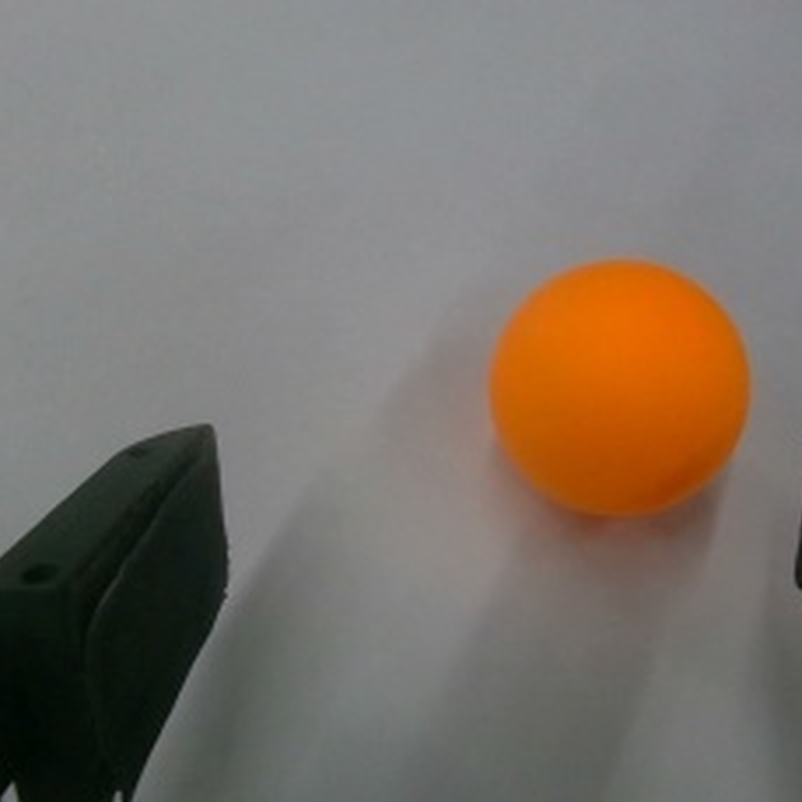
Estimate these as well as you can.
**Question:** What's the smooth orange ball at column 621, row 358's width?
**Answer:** About 0.037 metres

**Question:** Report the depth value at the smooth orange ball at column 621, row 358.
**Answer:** About 0.104 metres

